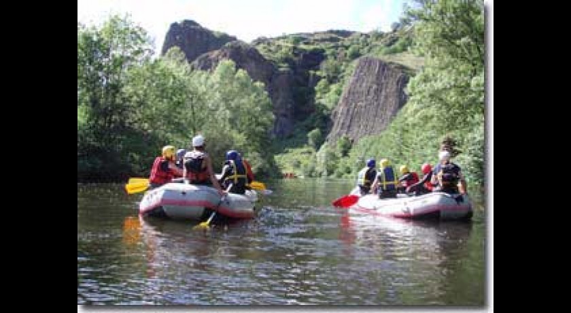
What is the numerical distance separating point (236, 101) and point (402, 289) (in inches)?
978

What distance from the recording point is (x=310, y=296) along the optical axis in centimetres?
559

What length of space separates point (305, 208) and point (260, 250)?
17.0 ft

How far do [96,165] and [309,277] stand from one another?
10.7 metres

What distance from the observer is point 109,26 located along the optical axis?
20625mm

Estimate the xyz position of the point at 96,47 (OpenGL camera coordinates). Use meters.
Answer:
(-5.88, 3.38, -20.38)

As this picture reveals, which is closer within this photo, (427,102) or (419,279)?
(419,279)

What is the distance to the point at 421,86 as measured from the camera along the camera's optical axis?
1598 cm

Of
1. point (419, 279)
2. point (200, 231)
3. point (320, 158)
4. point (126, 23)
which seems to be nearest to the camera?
point (419, 279)

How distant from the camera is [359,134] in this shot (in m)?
31.8

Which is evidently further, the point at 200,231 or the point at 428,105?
the point at 428,105

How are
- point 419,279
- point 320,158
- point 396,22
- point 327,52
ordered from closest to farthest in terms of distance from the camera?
point 419,279 < point 396,22 < point 320,158 < point 327,52

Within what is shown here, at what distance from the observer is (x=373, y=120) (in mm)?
33969

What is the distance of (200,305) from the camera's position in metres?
5.37

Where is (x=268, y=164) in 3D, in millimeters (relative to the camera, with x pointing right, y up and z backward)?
(-572, -268, -22438)

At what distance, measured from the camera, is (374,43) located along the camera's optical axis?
21.1 metres

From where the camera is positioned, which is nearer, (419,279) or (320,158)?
(419,279)

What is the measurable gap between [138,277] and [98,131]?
1236 cm

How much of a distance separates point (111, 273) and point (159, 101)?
57.1ft

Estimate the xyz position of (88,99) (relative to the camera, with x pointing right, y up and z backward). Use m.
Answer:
(-5.50, 1.61, -18.28)

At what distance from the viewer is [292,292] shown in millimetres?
5656

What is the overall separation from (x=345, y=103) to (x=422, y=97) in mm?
22573

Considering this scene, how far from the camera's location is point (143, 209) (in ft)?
32.9
